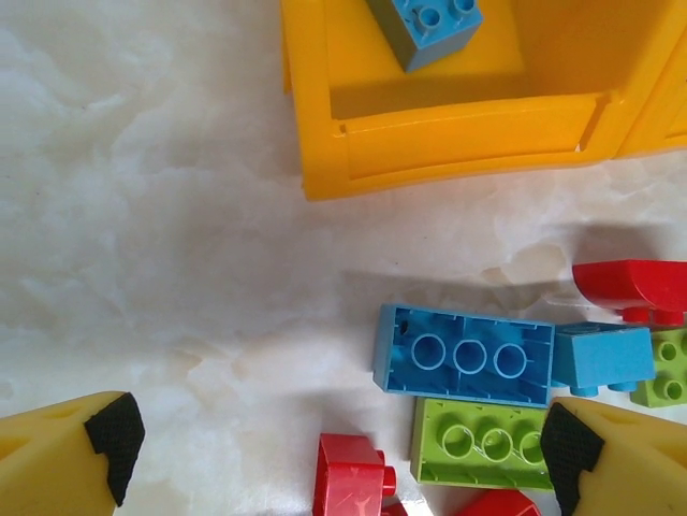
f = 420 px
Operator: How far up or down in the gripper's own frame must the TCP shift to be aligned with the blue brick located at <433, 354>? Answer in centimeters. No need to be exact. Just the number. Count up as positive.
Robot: -3
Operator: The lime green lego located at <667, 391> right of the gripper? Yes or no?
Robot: Yes
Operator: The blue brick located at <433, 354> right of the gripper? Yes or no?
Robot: Yes
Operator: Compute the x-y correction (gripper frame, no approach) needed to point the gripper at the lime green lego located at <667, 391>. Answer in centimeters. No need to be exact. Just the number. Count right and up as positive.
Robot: (14, -6)
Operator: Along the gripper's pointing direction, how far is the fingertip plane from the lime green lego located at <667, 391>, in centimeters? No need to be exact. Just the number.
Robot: 7
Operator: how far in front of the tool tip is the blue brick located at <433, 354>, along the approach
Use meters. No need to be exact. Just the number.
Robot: 0.06
